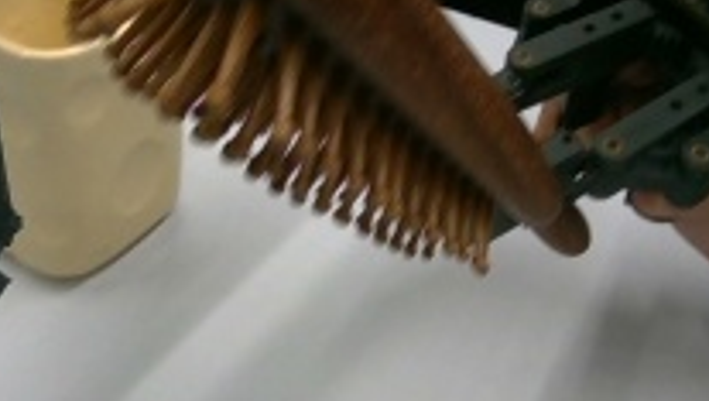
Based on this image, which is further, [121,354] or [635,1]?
[121,354]

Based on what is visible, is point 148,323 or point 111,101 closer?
point 111,101

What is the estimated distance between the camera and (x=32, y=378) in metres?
0.273

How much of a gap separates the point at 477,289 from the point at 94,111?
0.604 feet

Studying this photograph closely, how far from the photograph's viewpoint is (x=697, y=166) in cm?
20.0

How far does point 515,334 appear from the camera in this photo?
326 mm

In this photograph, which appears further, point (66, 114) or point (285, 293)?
point (285, 293)

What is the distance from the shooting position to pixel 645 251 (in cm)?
38.3

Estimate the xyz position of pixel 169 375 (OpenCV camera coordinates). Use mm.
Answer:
(-70, 65, 283)

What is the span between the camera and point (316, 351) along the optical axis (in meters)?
0.303

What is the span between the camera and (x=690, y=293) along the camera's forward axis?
1.193 feet

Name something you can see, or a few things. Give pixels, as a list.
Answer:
- bristles (282, 80)

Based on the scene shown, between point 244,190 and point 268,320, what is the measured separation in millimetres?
85

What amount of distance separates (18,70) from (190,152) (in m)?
0.153

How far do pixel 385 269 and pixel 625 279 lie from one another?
11.6 centimetres

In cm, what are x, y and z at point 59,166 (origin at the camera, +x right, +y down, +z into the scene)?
(-10.7, -1.3, 26.5)

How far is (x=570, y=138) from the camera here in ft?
0.689

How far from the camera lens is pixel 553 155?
20.4 centimetres
